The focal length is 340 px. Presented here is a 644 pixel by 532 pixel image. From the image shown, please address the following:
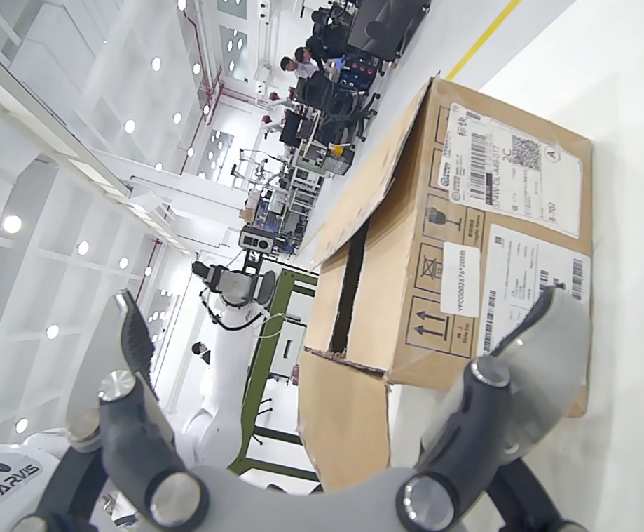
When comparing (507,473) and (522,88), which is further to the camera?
(522,88)

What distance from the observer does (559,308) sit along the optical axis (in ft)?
0.28

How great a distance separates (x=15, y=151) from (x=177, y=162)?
3.13m

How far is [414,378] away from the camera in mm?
202

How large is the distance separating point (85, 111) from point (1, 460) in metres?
5.89

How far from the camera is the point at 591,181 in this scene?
26.9cm

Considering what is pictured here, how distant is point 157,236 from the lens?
750.5 centimetres

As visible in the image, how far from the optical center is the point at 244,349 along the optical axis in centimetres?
68.1

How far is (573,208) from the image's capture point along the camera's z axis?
0.26 m

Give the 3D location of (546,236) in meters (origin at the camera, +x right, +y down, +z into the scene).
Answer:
(0.165, -0.023, 0.243)

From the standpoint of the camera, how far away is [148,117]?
6.34 meters

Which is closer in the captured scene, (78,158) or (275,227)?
(78,158)

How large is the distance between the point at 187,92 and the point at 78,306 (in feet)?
16.03

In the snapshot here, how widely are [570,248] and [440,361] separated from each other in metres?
0.14

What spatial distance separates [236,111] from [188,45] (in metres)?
1.55

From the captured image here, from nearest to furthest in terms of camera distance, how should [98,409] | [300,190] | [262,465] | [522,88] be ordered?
[98,409] < [522,88] < [262,465] < [300,190]

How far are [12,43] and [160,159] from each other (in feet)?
10.56

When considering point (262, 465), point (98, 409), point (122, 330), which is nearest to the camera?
point (98, 409)

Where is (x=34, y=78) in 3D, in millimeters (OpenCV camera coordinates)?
(-3639, -2374, 3893)

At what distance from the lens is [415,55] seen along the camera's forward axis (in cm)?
308.8

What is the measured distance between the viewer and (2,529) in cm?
25.5

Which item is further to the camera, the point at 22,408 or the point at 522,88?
the point at 22,408

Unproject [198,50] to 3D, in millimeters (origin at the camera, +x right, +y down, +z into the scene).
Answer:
(-2626, -4556, 6814)
